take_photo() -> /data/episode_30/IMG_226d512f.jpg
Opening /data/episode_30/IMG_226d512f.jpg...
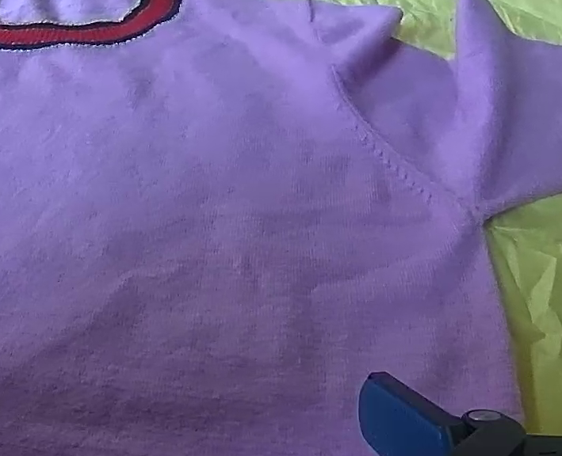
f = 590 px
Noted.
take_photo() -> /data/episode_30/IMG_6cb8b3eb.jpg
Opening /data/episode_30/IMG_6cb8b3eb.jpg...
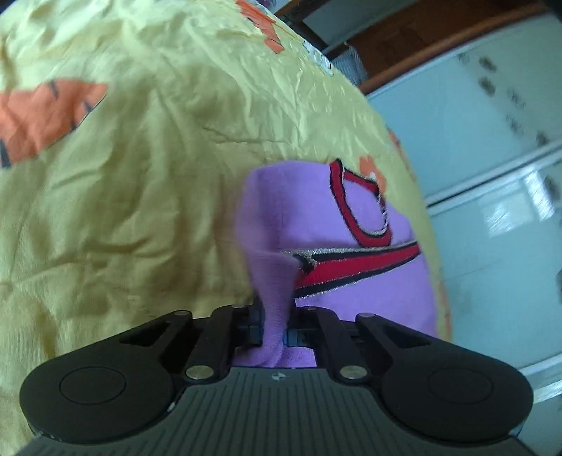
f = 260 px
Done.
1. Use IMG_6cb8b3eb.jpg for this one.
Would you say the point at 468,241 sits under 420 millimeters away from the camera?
no
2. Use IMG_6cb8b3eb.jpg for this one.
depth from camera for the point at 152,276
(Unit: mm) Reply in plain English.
The point at 152,276 sits 108 millimeters from the camera.
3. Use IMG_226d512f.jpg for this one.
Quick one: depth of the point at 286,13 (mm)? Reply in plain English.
The distance between the lens and the point at 286,13 is 370 millimeters.
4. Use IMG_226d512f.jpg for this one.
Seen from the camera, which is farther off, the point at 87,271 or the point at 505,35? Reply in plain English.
Of the point at 87,271 and the point at 505,35, the more remote from the camera is the point at 505,35.
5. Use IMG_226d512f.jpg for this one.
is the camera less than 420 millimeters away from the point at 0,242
yes
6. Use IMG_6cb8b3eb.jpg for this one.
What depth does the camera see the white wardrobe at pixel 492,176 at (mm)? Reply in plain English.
By my estimate, the white wardrobe at pixel 492,176 is 803 millimeters from the camera.
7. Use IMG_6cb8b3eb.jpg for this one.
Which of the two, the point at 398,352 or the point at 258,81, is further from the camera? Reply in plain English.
Of the point at 398,352 and the point at 258,81, the camera is farther from the point at 258,81.
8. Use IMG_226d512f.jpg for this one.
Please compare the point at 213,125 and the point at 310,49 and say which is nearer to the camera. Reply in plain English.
Between the point at 213,125 and the point at 310,49, the one closer to the camera is the point at 213,125.
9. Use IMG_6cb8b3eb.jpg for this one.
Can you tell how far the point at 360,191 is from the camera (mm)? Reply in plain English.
The camera's distance to the point at 360,191 comes out to 316 millimeters.
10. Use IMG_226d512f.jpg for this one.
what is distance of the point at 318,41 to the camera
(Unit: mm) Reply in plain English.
The distance between the lens and the point at 318,41 is 347 millimeters.
